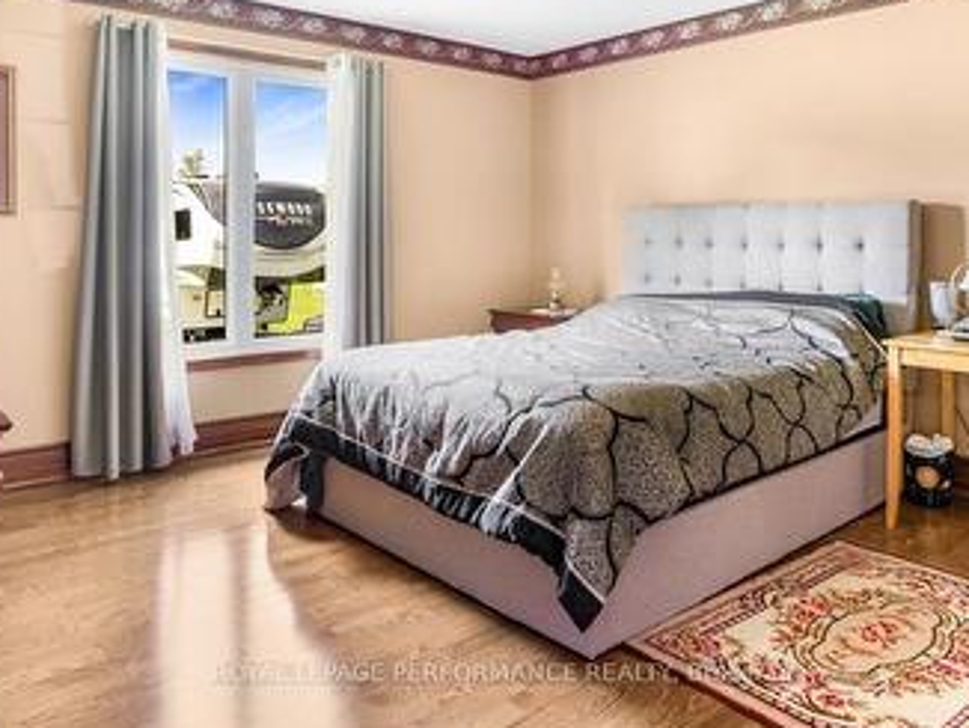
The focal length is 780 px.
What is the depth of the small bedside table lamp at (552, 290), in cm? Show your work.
Endpoints: (558, 268), (538, 315)
Physical size ≈ 35.0 cm
Size in pixels = √((558 − 538)² + (315 − 268)²) = 51 px
Depth = focal length × physical size / size in pixels = 780 × 35.0 / 51 = 535.3 cm
